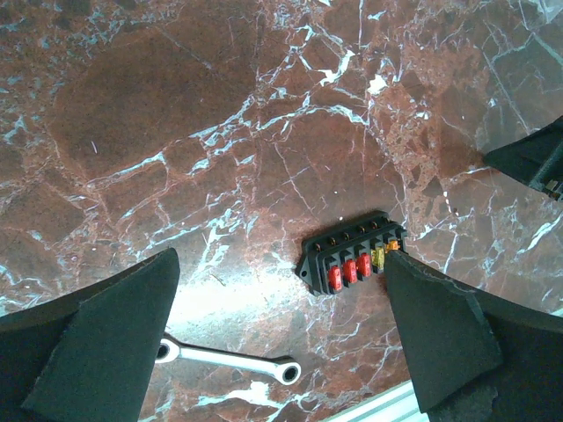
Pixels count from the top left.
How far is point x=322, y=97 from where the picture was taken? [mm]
279 millimeters.
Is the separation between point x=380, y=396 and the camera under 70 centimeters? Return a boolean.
True
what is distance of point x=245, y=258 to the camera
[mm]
271 millimeters.
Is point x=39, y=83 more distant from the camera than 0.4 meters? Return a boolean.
False
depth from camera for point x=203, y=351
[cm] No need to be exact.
26 centimeters.
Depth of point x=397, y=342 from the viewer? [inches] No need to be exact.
15 inches.
